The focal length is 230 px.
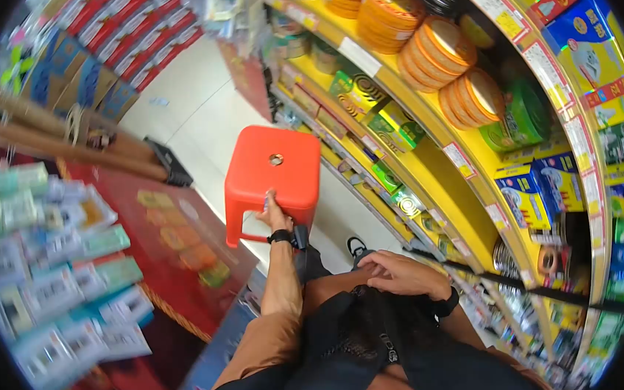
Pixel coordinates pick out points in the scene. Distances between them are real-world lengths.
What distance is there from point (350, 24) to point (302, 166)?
1.438 ft

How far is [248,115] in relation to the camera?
4.384 ft

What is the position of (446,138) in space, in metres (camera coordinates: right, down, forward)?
(0.270, -0.109, 0.384)

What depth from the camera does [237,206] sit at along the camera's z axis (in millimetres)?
673

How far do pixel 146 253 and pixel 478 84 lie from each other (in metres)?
0.877

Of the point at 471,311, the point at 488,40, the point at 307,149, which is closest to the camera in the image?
the point at 488,40

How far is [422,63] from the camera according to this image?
0.293 metres

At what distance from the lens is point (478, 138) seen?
0.372m

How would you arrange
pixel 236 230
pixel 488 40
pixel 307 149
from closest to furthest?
1. pixel 488 40
2. pixel 307 149
3. pixel 236 230

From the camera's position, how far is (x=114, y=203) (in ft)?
1.698

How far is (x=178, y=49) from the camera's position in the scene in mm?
1176

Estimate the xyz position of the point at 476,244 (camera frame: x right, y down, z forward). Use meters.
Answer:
(0.580, 0.184, 0.635)

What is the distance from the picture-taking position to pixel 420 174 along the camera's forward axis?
62.6 cm

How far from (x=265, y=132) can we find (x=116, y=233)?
0.546 metres

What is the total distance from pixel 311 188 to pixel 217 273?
1.578 feet

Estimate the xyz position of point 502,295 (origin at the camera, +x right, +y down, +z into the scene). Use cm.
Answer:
(82.0, 44.8, 64.0)

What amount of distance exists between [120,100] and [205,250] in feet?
3.945

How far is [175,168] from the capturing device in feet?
3.578

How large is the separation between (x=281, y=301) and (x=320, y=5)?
596 millimetres

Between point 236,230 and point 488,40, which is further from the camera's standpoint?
point 236,230

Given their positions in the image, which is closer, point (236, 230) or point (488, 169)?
point (488, 169)

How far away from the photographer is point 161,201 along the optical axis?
77.9cm

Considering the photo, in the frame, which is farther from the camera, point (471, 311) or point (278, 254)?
point (471, 311)
